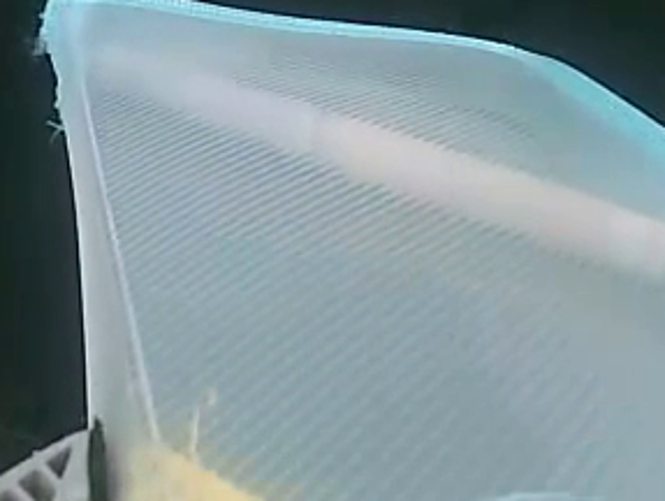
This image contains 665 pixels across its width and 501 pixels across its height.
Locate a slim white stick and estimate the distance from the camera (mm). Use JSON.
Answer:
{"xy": [422, 177], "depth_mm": 260}

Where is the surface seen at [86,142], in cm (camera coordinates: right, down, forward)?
(-6.0, -2.6, 25.4)

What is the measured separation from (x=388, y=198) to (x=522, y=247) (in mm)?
33

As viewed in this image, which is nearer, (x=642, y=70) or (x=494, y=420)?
(x=494, y=420)

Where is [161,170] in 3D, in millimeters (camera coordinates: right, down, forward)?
(-40, -19, 245)

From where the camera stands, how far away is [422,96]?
0.910 ft

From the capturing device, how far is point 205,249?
231 millimetres

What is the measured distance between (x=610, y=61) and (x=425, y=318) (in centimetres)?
12.9

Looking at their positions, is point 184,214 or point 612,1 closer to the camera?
point 184,214

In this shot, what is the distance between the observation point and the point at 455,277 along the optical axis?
24.0cm

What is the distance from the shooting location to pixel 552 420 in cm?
21.6

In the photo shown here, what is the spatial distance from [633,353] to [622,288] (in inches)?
0.79

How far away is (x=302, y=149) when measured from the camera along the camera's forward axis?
0.849ft

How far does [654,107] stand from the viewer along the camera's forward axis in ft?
1.040

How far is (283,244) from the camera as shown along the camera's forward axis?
23.7 cm

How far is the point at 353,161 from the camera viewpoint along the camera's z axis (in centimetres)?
26.0

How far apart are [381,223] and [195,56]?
6.7 cm
